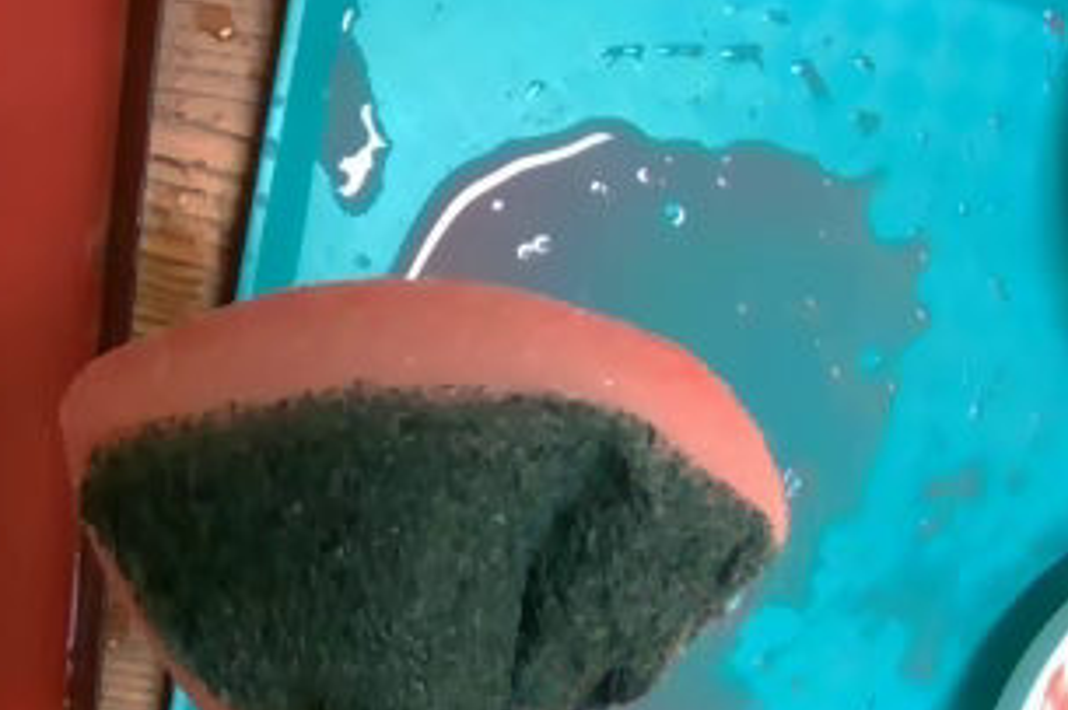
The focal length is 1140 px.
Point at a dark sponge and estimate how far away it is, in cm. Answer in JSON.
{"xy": [425, 568], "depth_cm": 7.7}
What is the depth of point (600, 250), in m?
0.296
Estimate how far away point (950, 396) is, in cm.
32.3
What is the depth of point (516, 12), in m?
0.284
